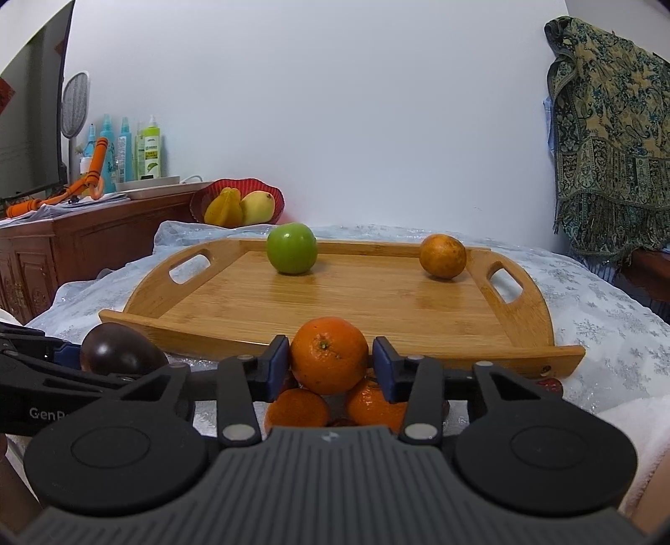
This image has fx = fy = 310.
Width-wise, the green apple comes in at 5.7 centimeters.
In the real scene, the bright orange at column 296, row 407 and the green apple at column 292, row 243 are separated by 23.1 centimeters, point to point.
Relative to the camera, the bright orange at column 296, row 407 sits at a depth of 12.5 centimeters.
